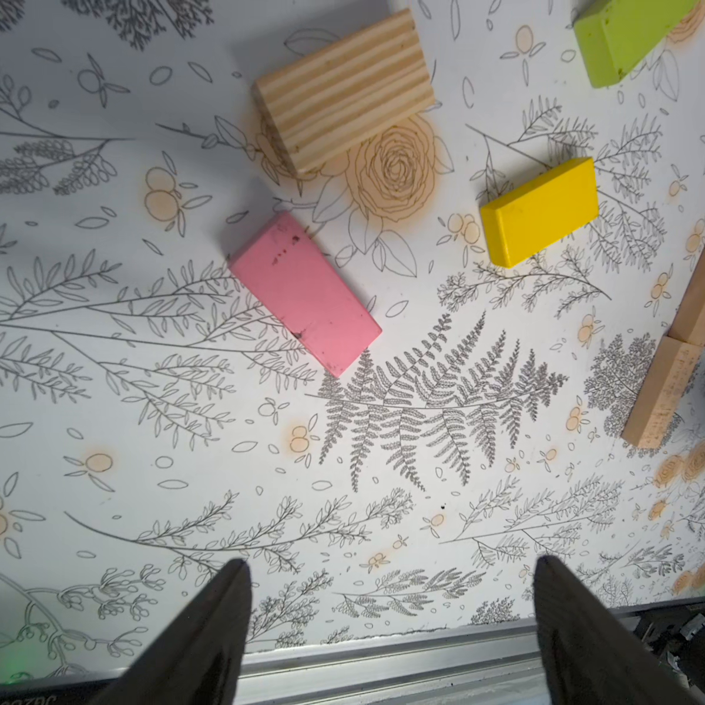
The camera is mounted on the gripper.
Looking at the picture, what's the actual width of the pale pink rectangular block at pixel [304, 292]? 2.8 centimetres
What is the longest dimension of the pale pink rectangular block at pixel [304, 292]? 6.0 centimetres
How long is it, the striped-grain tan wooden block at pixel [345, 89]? 6.1 centimetres
